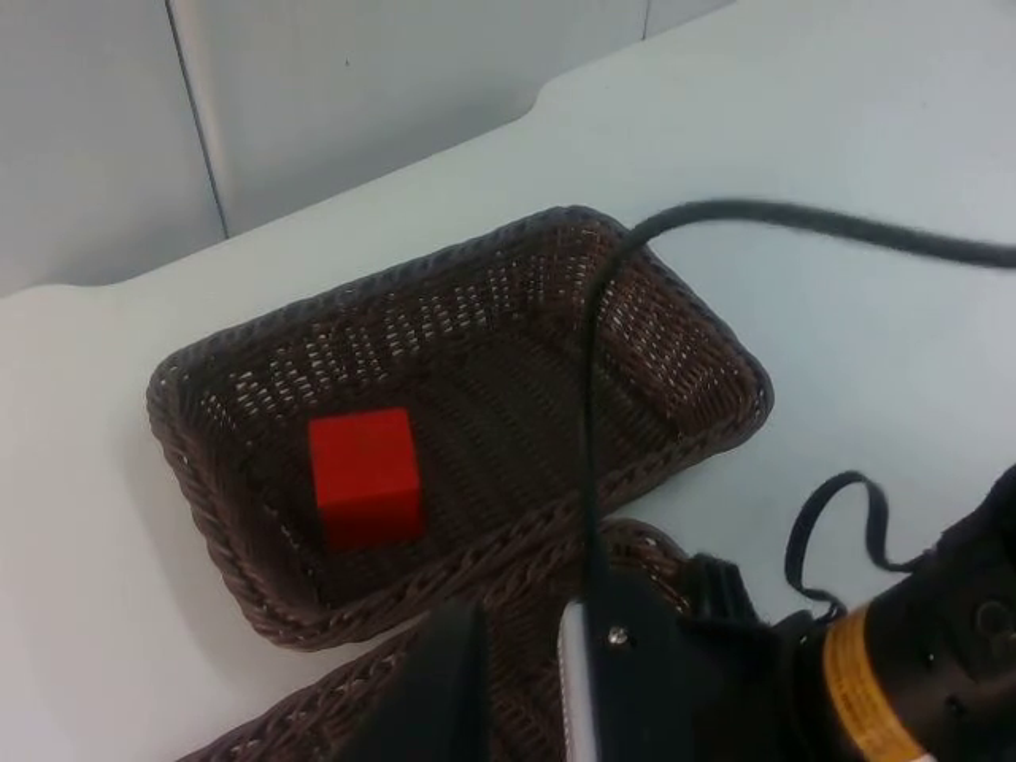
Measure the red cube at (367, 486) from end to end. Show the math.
Real span: about 6.9 cm
Edges: (357, 413), (375, 545)
Apparent span = sqrt((375 - 357)^2 + (545 - 413)^2) = 133 px
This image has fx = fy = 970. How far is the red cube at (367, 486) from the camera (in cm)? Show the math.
Depth = focal length * real span / apparent span = 970 * 6.9 / 133 = 50.3 cm
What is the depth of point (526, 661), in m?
0.463
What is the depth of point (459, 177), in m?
0.718
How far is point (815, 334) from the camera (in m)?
0.632
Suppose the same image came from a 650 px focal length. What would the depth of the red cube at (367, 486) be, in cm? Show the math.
Depth = focal length * real span / apparent span = 650 * 6.9 / 133 = 33.7 cm
